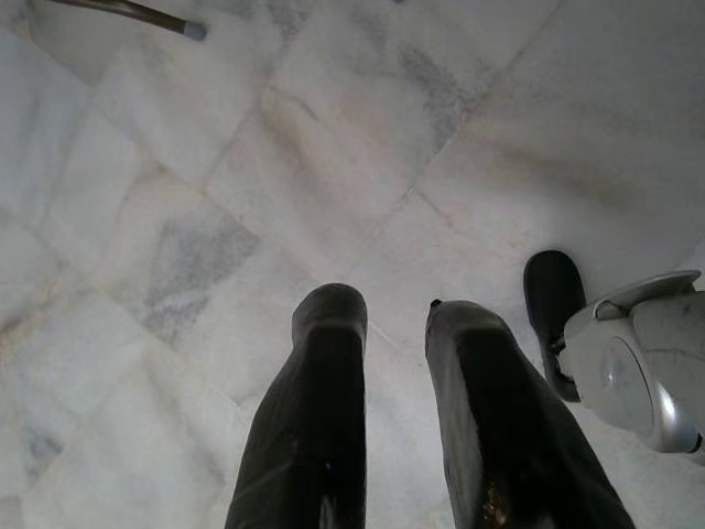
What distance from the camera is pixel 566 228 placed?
0.60 metres

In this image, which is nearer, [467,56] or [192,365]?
[467,56]

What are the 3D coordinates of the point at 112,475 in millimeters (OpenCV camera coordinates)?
(-433, 378, 794)

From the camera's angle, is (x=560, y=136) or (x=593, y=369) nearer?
(x=593, y=369)

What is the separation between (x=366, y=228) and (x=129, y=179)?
432 mm

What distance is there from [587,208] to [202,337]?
610mm

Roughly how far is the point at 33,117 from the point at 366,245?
27.51 inches

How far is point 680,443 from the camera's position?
23.1 cm

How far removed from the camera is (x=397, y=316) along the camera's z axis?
0.66m

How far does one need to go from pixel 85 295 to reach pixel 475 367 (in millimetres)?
892

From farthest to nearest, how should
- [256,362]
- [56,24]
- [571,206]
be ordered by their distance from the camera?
[56,24] > [256,362] > [571,206]

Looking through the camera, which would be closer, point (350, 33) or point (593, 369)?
point (593, 369)

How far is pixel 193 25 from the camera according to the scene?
0.71 meters

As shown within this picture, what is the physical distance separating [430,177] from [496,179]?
9.0cm

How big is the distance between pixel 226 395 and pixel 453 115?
55.6cm

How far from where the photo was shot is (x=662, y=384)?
0.23m

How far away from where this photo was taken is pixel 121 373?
0.78 meters

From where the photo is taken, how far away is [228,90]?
27.95 inches

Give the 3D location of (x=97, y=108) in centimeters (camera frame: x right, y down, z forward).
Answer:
(-46.3, -27.6, 80.1)

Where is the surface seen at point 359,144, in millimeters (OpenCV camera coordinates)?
(5, -174, 661)

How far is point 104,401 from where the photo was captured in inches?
31.30

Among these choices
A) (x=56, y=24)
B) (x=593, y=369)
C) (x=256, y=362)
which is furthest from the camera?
(x=56, y=24)

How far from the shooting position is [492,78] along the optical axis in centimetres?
61.3
